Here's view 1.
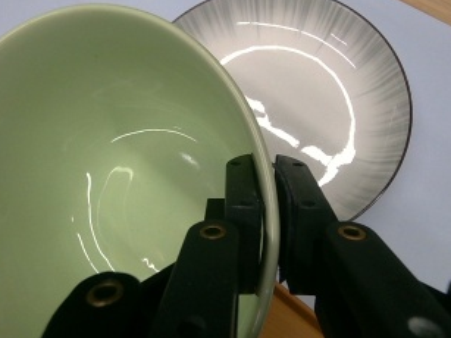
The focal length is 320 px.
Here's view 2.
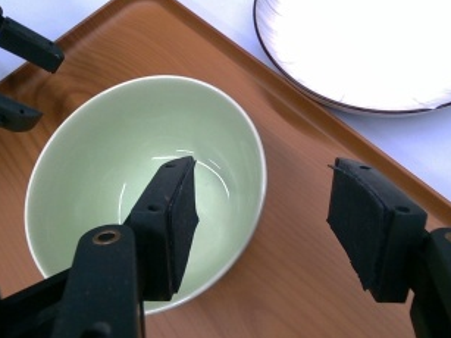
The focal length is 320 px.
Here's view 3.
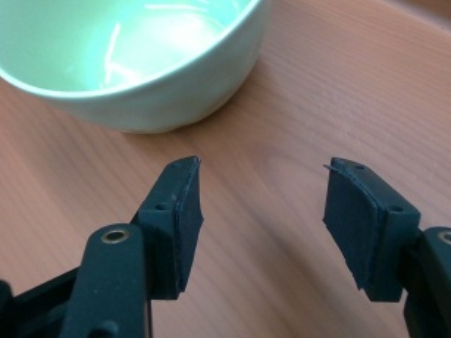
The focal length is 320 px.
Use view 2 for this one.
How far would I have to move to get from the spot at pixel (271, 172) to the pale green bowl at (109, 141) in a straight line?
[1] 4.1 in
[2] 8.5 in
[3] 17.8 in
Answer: 1
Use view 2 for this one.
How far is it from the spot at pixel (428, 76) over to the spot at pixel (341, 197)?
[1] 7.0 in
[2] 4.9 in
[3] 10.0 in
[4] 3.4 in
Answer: 1
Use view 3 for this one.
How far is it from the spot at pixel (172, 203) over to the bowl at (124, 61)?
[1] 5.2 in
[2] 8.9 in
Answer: 1
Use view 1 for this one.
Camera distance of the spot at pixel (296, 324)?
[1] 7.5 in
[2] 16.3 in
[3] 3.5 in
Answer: 1
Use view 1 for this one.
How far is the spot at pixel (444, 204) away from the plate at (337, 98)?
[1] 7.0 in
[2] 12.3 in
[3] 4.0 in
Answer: 3
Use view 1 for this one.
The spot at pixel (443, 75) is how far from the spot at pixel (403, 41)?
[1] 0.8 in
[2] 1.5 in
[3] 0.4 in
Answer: 2
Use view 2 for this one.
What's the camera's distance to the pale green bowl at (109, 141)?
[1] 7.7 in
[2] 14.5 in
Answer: 1
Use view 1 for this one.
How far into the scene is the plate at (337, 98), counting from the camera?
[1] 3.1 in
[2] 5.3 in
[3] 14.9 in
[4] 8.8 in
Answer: 4
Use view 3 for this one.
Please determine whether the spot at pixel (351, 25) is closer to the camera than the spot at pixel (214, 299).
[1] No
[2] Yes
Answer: 1
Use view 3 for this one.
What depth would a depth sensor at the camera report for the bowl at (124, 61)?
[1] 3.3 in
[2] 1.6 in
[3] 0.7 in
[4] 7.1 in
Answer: 4
